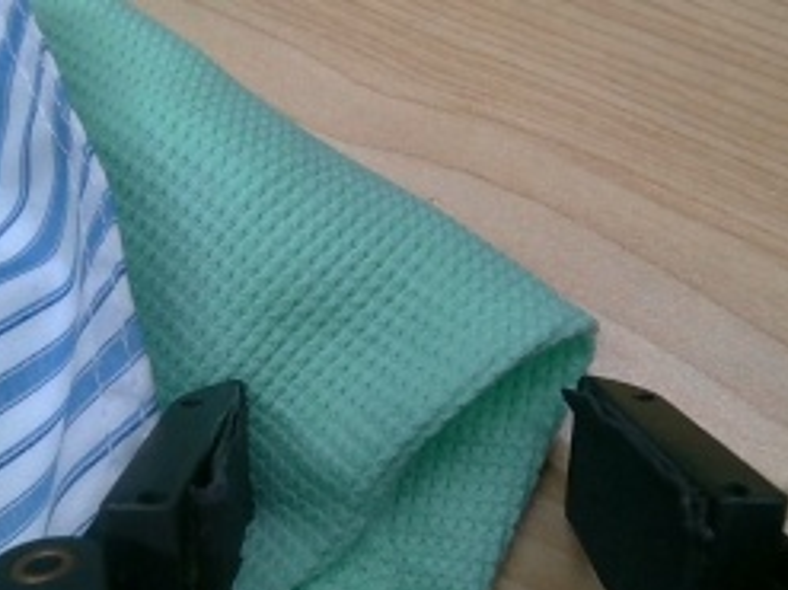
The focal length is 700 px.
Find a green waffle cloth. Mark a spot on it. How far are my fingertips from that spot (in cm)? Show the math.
Where the fingertips would meet: at (407, 422), depth ≈ 11.2 cm
Green waffle cloth: at (317, 295), depth ≈ 9.3 cm
Forward = object depth - fingertip depth = 9.3 - 11.2 = -1.9 cm
Right of the fingertips ≈ -1.4 cm
Down from the fingertips ≈ -1.8 cm
Straight-line distance = √(forward² + right² + down²) = √((-1.9)² + (-1.4)² + (-1.8)²) = 3.0 cm
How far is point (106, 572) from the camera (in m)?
0.064
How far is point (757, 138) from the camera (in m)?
0.128
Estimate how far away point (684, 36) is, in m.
0.136
